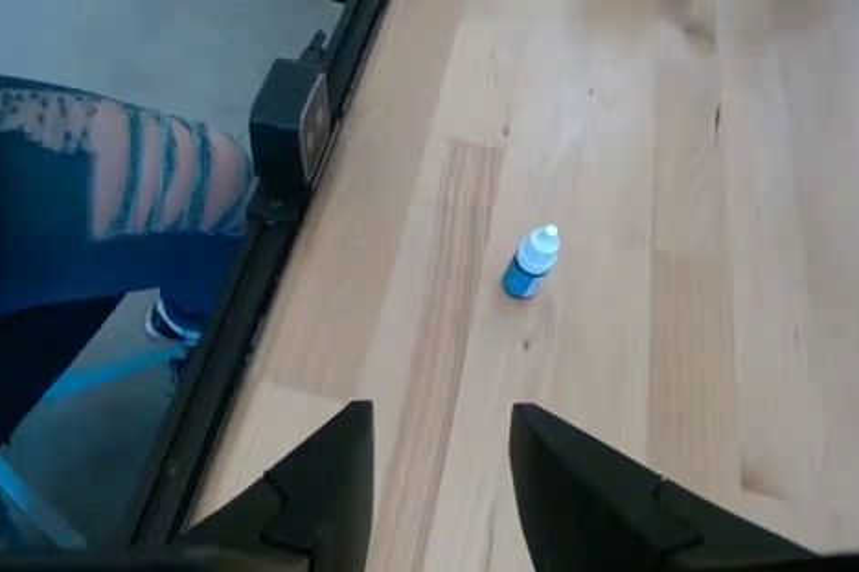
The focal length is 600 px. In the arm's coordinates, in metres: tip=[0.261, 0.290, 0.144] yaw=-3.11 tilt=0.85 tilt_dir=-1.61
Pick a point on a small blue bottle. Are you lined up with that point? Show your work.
Small blue bottle: at (534, 262)
Spot straight below the gripper: (385, 549)
Offset right in the image ≈ 0.067 m
Offset up in the image ≈ 0.127 m
Image right, in the arm's axes = (cos(yaw), sin(yaw)) = (cos(-3.11), sin(-3.11)) = (-1.000, -0.032)
Image up, in the arm's axes = (-sin(yaw), cos(yaw)) = (0.032, -1.000)
Move = offset right × image right + offset up × image up = 0.067 × (-1.000, -0.032) + 0.127 × (0.032, -1.000) = (-0.063, -0.129) m
Target = tip + move = (0.261, 0.290) + (-0.063, -0.129) = (0.198, 0.161) m
Length of the move = √((-0.063)² + (-0.129)²) = 0.144 m
Lined up (within 0.02 m)? 0.144 ≥ 0.02, so no
